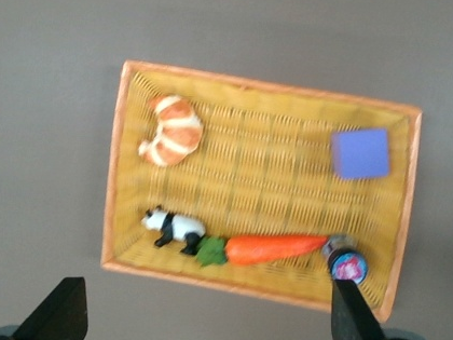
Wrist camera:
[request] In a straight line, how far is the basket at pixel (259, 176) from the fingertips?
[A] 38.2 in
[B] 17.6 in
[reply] [B]
